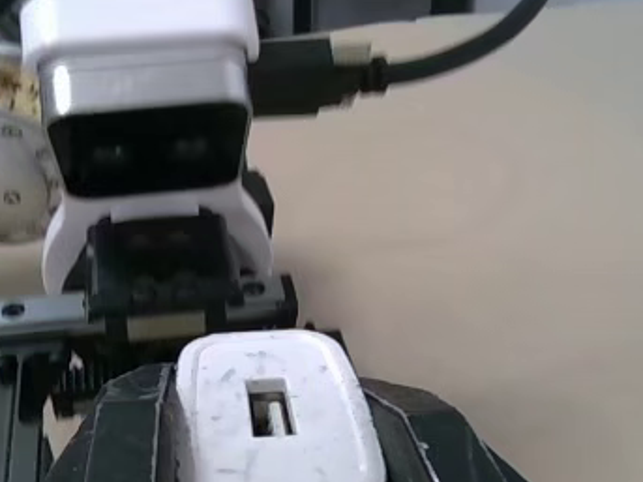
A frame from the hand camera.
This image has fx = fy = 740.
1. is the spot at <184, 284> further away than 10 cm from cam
yes
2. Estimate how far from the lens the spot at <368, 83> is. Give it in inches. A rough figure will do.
approx. 7 in
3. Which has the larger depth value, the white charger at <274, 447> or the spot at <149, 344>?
the spot at <149, 344>
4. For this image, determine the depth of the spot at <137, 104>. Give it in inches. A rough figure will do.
approx. 6 in
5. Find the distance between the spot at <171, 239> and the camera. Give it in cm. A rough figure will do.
approx. 18 cm
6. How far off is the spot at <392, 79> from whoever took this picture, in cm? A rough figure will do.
approx. 18 cm
